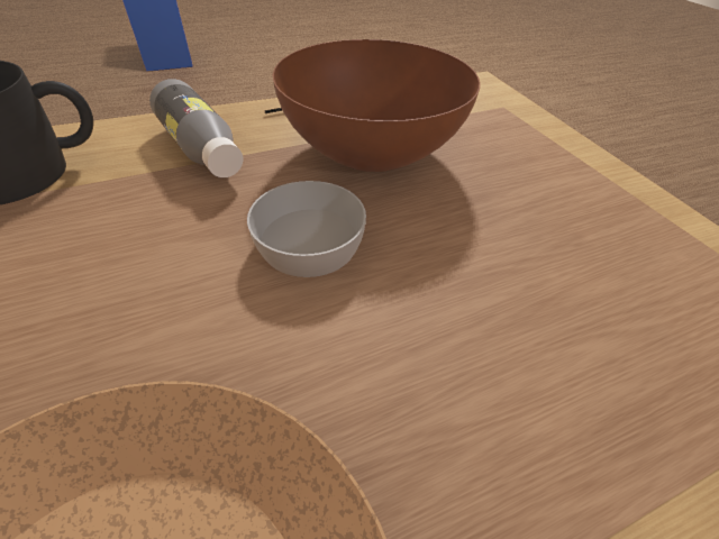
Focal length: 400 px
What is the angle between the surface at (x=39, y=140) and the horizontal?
approximately 87 deg

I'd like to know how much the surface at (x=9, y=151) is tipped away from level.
approximately 87 deg

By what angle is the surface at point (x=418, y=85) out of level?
approximately 59 deg

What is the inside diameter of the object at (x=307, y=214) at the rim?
approximately 8.0cm

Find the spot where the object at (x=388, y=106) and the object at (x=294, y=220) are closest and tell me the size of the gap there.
approximately 2.7cm

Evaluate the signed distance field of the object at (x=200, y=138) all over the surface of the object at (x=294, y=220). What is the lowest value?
approximately 6.1cm

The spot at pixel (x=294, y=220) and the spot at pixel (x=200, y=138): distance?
approximately 10.9cm

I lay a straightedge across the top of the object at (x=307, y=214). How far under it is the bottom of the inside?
approximately 2.3cm

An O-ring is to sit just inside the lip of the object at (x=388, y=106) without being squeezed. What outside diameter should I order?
approximately 17.2cm

